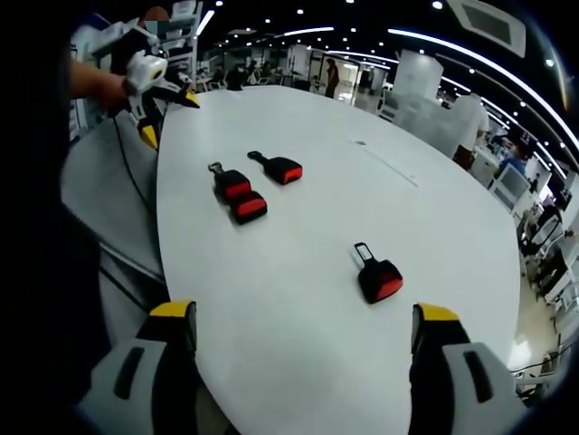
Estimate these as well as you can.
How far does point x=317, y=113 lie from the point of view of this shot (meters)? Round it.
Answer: 0.81 m
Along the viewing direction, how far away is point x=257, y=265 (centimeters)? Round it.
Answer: 24 cm
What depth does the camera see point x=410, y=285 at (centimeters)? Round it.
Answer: 24 cm
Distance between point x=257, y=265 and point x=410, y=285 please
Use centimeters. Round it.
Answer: 22 cm
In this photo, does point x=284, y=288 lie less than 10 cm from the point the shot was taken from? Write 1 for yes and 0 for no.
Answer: 0
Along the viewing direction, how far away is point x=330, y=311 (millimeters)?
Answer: 206 mm
